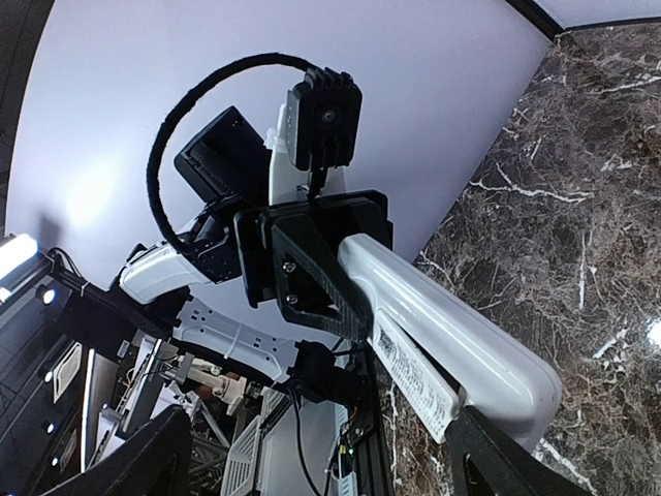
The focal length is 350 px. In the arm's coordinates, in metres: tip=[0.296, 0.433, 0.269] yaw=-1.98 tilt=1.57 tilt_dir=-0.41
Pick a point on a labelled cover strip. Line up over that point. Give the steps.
Labelled cover strip: at (413, 384)
Where the gripper would land: (631, 481)
Offset right in the image ≈ 0.009 m (as if seen from straight overhead; perspective puts the point's pixel left of the landing spot)
Offset up in the image ≈ 0.025 m
Image right, in the arm's axes = (cos(yaw), sin(yaw)) = (cos(-1.98), sin(-1.98)) = (-0.398, -0.917)
Image up, in the arm's axes = (-sin(yaw), cos(yaw)) = (0.917, -0.398)
Move = offset right × image right + offset up × image up = 0.009 × (-0.398, -0.917) + 0.025 × (0.917, -0.398) = (0.019, -0.018) m
Goal = tip + move = (0.296, 0.433) + (0.019, -0.018) = (0.315, 0.415) m
Length of the move = √(0.019² + (-0.018)²) = 0.026 m
Lined up before the move (within 0.02 m)? 0.026 ≥ 0.02, so no
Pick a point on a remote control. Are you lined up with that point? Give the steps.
Remote control: at (454, 326)
Where the gripper would land: (631, 481)
Offset right in the image ≈ 0.038 m (as if seen from straight overhead; perspective puts the point's pixel left of the landing spot)
Offset up in the image ≈ 0.022 m
Image right, in the arm's axes = (cos(yaw), sin(yaw)) = (cos(-1.98), sin(-1.98)) = (-0.398, -0.917)
Image up, in the arm's axes = (-sin(yaw), cos(yaw)) = (0.917, -0.398)
Move = offset right × image right + offset up × image up = 0.038 × (-0.398, -0.917) + 0.022 × (0.917, -0.398) = (0.005, -0.044) m
Goal = tip + move = (0.296, 0.433) + (0.005, -0.044) = (0.301, 0.389) m
Length of the move = √(0.005² + (-0.044)²) = 0.044 m
Lined up (within 0.02 m)? 0.044 ≥ 0.02, so no
